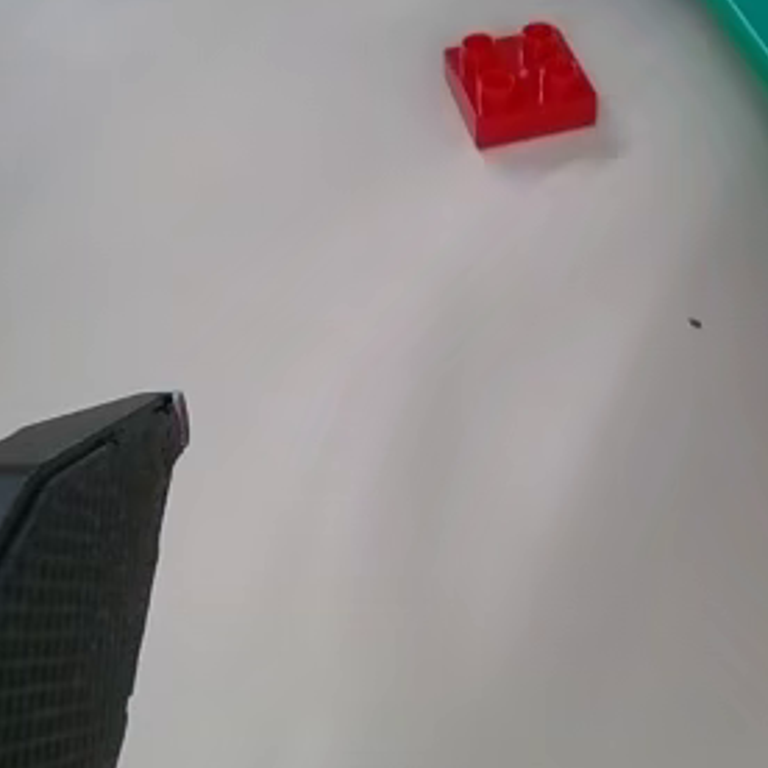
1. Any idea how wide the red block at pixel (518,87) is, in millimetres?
32 millimetres.
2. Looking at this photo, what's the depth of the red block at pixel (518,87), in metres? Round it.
0.28 metres.
